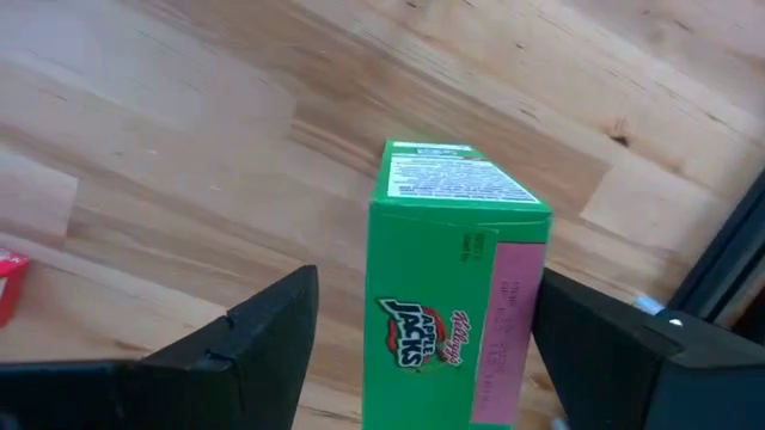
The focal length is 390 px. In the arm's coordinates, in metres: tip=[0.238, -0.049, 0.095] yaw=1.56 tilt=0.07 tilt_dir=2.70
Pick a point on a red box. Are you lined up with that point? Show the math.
Red box: at (14, 263)
Going straight down, the gripper lands at: (427, 281)
Gap right in the image ≈ -0.204 m
Gap up in the image ≈ -0.032 m (as if seen from straight overhead; perspective puts the point's pixel above the landing spot)
Image right, in the arm's axes = (cos(yaw), sin(yaw)) = (cos(1.56), sin(1.56)) = (0.011, 1.000)
Image up, in the arm's axes = (-sin(yaw), cos(yaw)) = (-1.000, 0.011)
Move = gap right × image right + gap up × image up = -0.204 × (0.011, 1.000) + (-0.032) × (-1.000, 0.011) = (0.030, -0.204) m
New position = tip + move = (0.238, -0.049) + (0.030, -0.204) = (0.268, -0.253) m
Distance to move = √(0.030² + (-0.204)²) = 0.206 m
Lined up (within 0.02 m)? 0.206 ≥ 0.02, so no
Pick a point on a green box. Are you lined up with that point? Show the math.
Green box: at (460, 225)
Going straight down, the gripper lands at: (427, 281)
Gap right in the image ≈ 0.005 m
Gap up in the image ≈ 0.022 m
Image right, in the arm's axes = (cos(yaw), sin(yaw)) = (cos(1.56), sin(1.56)) = (0.011, 1.000)
Image up, in the arm's axes = (-sin(yaw), cos(yaw)) = (-1.000, 0.011)
Move = gap right × image right + gap up × image up = 0.005 × (0.011, 1.000) + 0.022 × (-1.000, 0.011) = (-0.022, 0.005) m
New position = tip + move = (0.238, -0.049) + (-0.022, 0.005) = (0.216, -0.044) m
Distance to move = √((-0.022)² + 0.005²) = 0.023 m
Lined up (within 0.02 m)? 0.023 ≥ 0.02, so no
